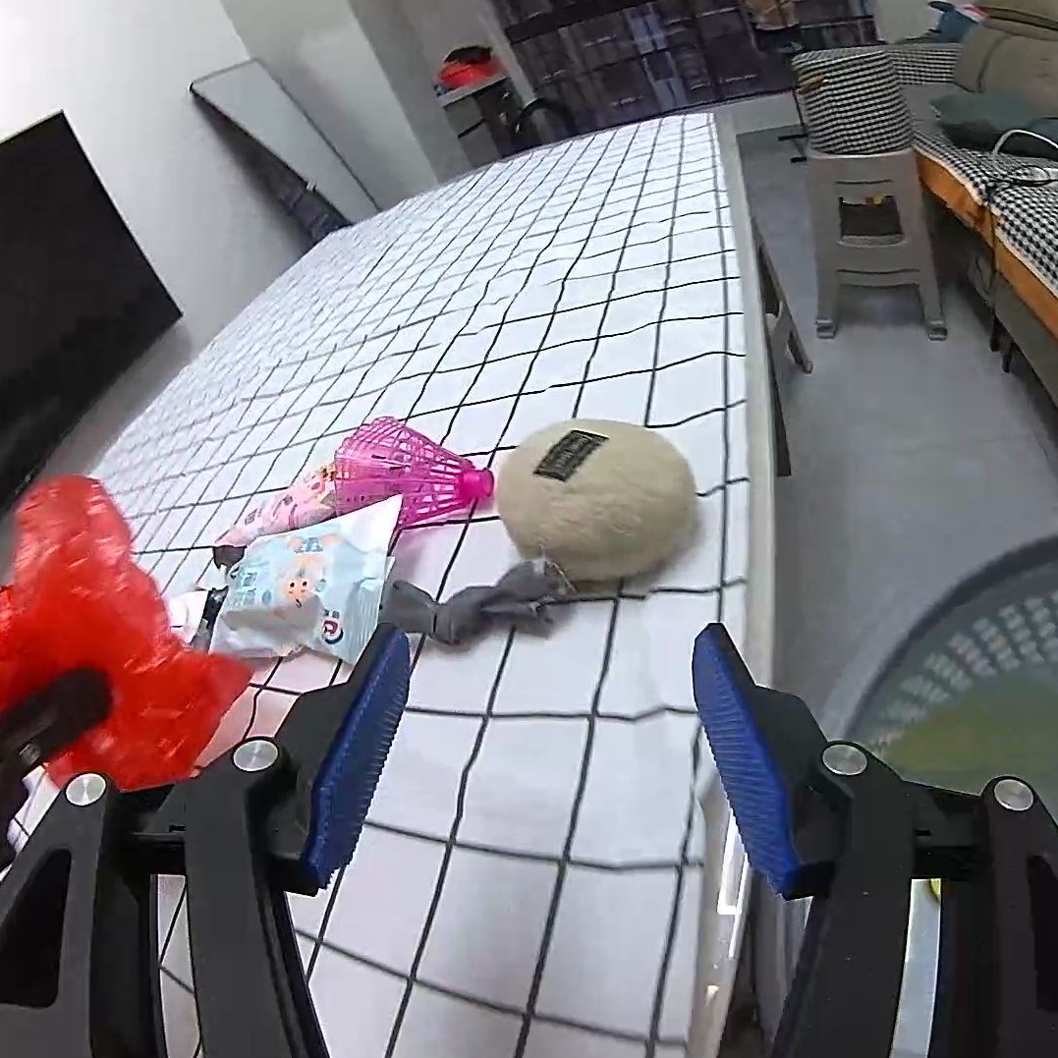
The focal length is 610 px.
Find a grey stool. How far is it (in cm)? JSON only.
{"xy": [866, 195], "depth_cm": 118.7}
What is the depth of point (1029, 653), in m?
0.211
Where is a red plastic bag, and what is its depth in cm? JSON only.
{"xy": [81, 603], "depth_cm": 13.1}
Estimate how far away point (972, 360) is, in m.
1.206
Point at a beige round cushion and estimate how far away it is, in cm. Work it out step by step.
Pixel: (598, 497)
Opposite edges: (496, 500), (696, 500)
Span in the image = 696 - 496 = 200 px
Real span ≈ 7.0 cm
Distance = focal length · real span / span in the image = 610 · 7.0 / 200 = 21.4 cm
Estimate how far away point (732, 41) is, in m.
2.722
